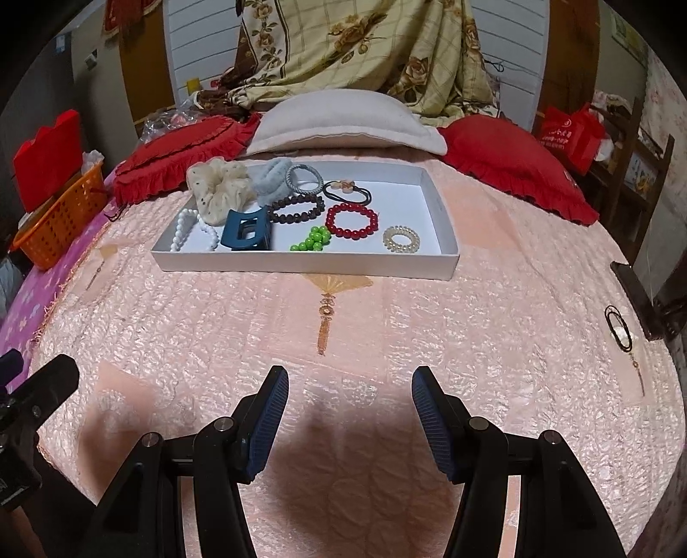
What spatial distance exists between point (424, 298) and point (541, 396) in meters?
0.144

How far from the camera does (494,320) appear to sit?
221 millimetres

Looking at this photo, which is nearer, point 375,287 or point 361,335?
point 361,335

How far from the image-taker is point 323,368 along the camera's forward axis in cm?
19.7

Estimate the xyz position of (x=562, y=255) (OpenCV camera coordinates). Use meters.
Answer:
(0.314, -0.071, 0.284)

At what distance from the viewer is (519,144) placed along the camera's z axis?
377 mm

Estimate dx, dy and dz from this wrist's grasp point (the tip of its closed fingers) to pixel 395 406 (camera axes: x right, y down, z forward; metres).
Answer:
(0.034, 0.036, 0.049)

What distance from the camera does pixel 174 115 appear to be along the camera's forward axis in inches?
26.54

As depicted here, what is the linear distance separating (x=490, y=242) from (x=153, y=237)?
46.6 cm

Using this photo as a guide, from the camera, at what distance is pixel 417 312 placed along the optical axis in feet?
0.747

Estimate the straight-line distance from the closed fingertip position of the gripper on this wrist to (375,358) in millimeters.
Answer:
76

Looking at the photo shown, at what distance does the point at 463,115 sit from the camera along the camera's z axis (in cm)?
76.6

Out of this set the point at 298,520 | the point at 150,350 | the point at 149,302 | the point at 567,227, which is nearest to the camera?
the point at 298,520

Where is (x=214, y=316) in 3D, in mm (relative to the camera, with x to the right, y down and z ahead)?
(-122, 11, 226)

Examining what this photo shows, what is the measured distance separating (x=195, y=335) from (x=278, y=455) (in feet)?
0.433

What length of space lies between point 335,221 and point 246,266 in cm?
11.9

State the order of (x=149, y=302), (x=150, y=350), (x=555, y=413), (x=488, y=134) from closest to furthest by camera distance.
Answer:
(x=555, y=413), (x=150, y=350), (x=149, y=302), (x=488, y=134)

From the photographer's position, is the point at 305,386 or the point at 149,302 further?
the point at 149,302

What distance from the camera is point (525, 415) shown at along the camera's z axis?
0.536ft

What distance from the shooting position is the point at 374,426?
170mm

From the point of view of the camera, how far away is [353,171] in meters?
0.364

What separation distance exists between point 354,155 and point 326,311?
1.208 ft

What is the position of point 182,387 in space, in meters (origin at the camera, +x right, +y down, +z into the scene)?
(-0.136, 0.069, 0.183)

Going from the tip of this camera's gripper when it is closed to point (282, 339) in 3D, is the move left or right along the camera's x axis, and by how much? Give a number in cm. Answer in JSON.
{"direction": "left", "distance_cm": 5.3}

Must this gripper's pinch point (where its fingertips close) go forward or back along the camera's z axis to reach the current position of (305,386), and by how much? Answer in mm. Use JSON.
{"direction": "forward", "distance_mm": 59}

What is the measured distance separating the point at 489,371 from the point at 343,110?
48.3 cm

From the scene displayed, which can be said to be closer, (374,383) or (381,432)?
(381,432)
